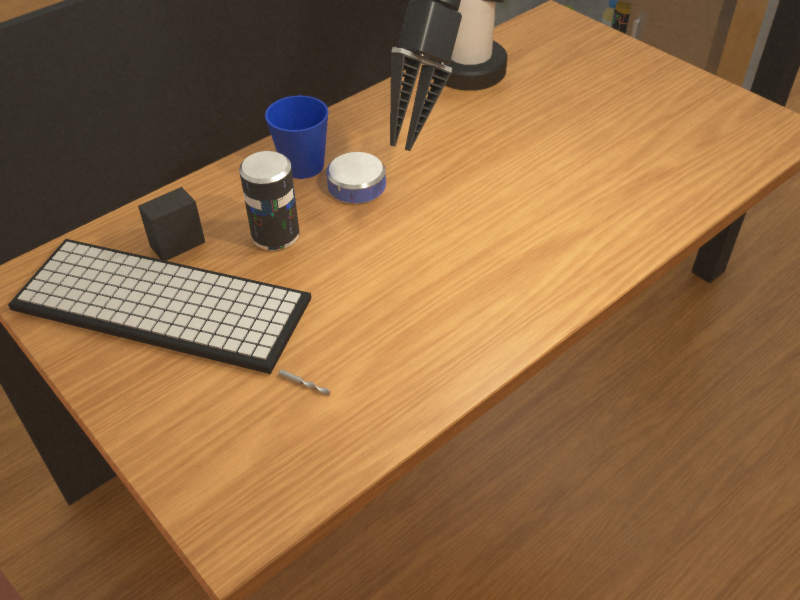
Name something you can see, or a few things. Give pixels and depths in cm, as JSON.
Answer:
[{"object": "can", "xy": [356, 178], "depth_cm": 120.3}, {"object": "box", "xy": [172, 224], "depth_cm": 111.0}]

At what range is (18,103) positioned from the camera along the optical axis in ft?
4.388

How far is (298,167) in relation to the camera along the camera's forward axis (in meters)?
1.241

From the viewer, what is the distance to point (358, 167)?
122.1 cm

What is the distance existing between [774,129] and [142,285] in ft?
3.216

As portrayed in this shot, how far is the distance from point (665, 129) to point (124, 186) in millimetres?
950

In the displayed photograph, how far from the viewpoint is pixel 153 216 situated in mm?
1091

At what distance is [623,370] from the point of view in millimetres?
2188

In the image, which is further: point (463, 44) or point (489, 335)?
point (463, 44)

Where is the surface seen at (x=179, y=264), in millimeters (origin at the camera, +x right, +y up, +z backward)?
(-289, 47, -1115)

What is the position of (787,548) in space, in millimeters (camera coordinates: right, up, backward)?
(837, -537, -1839)

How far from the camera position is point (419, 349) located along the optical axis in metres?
1.026

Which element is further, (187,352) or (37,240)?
(37,240)

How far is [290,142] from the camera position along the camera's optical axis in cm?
120.2

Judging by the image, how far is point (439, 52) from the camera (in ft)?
3.444

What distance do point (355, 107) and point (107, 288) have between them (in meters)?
0.524

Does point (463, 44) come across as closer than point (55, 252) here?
No

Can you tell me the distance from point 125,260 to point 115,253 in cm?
2.5
